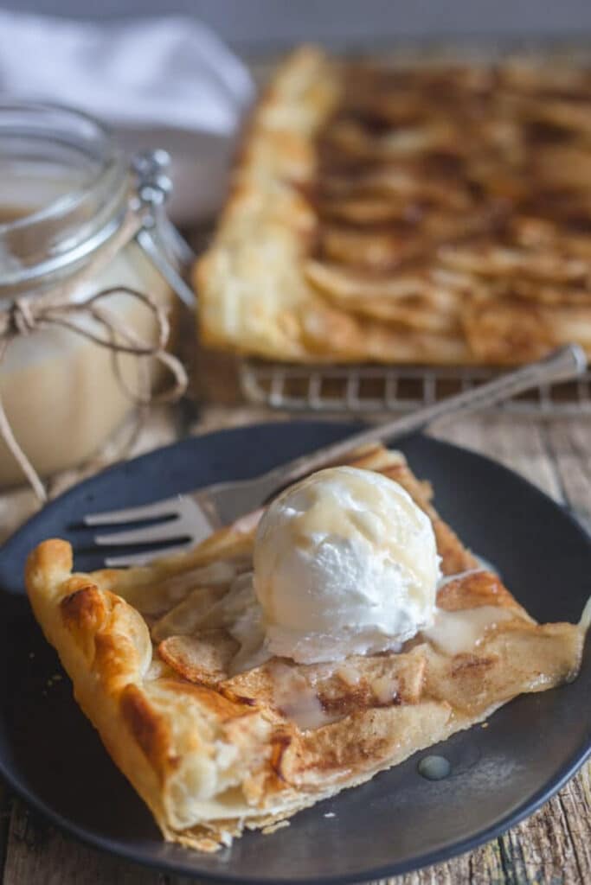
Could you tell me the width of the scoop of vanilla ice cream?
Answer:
I'd put it at 2.0 inches.
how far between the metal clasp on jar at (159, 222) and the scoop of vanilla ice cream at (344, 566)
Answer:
I'd say 7.9 inches.
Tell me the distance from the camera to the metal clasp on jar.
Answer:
Looks like 22.8 inches.
